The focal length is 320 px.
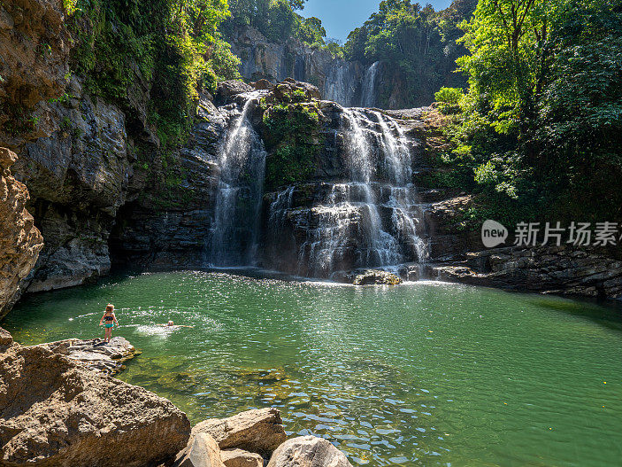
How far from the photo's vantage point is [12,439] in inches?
106

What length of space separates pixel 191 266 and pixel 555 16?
30274 millimetres

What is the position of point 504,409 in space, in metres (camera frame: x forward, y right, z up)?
(5.19, 3.24, -2.94)

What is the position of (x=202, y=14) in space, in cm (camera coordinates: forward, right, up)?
(2368, -793, 1601)

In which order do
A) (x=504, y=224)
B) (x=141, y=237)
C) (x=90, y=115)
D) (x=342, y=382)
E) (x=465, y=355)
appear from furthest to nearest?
1. (x=141, y=237)
2. (x=504, y=224)
3. (x=90, y=115)
4. (x=465, y=355)
5. (x=342, y=382)

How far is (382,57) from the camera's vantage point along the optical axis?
155 feet

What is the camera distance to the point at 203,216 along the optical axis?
25.8 meters

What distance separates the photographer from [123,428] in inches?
125

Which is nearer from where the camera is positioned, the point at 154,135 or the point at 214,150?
the point at 154,135

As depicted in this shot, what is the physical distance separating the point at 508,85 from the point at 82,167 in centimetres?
2527

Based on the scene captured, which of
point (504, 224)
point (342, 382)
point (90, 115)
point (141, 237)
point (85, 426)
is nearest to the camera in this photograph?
point (85, 426)

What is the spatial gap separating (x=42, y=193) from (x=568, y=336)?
59.9 feet

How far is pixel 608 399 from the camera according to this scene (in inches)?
221

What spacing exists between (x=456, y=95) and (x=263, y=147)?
18451 mm

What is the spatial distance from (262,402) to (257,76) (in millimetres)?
46752

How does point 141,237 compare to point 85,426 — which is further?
point 141,237

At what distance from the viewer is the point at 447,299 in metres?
14.6

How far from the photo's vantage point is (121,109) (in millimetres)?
16698

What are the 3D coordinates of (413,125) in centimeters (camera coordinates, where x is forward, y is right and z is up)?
(2929, 960, 1006)

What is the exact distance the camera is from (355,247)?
2133 cm

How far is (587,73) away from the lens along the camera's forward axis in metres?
16.2

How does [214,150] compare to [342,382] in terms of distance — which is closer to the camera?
[342,382]

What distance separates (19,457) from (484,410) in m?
5.87
